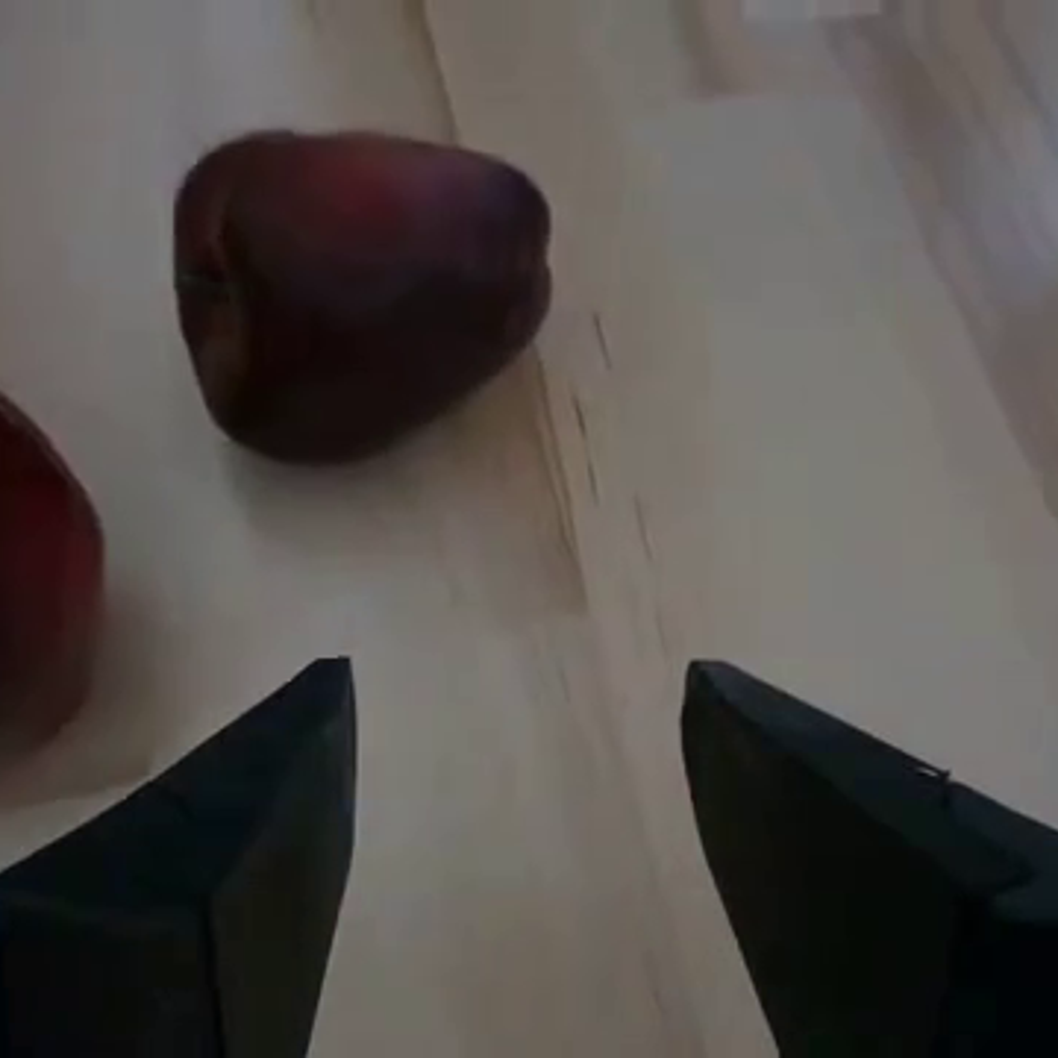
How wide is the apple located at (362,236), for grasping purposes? The apple located at (362,236): about 7.5 cm.
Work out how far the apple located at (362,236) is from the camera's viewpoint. Looks like 16.8 cm.
